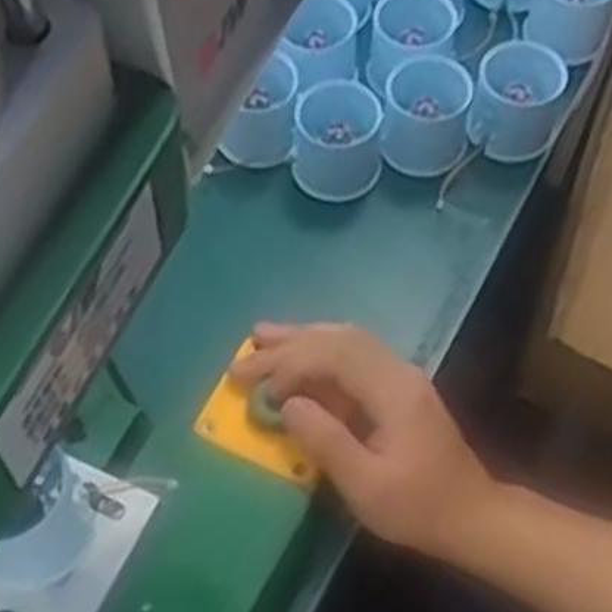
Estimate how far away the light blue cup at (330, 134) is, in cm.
68.1
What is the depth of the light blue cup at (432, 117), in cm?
68.7
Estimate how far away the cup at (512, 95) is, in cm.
69.1
